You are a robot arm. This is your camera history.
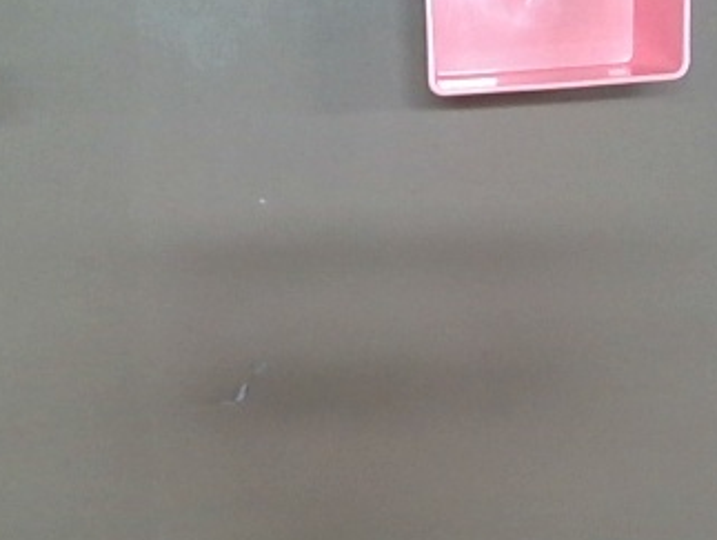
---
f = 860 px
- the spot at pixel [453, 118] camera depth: 55.2 centimetres.
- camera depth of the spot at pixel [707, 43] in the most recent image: 54.7 centimetres.
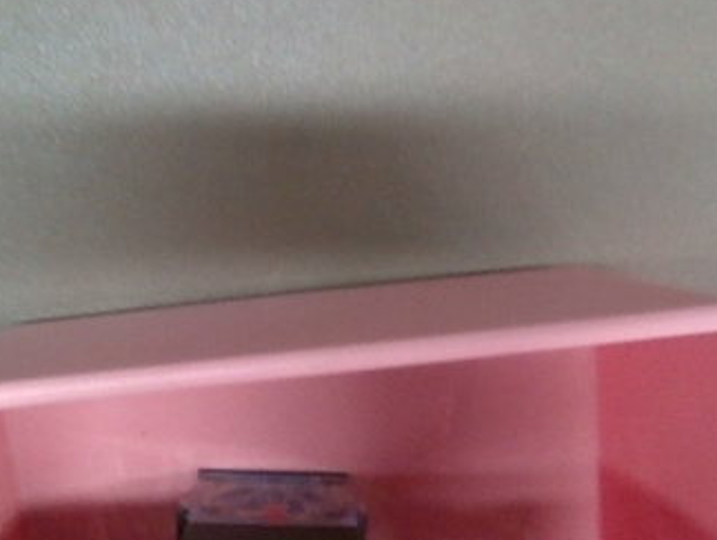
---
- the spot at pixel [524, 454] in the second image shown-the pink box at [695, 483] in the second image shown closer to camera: The pink box at [695, 483] in the second image shown.
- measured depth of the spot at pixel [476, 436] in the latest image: 19.2 centimetres.
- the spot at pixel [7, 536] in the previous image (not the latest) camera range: 60.4 centimetres.
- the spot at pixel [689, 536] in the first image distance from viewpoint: 61.8 centimetres.
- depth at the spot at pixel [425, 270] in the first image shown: 57.2 centimetres.
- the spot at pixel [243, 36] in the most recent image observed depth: 17.2 centimetres.
